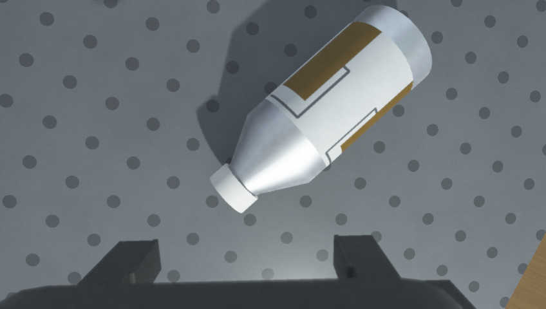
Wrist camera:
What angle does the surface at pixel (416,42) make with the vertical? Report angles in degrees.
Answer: 80
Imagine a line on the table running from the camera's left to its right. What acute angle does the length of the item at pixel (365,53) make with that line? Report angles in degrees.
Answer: 42
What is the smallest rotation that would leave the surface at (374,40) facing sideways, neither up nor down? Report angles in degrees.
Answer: 67
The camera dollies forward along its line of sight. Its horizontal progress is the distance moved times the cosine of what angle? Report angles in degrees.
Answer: 84
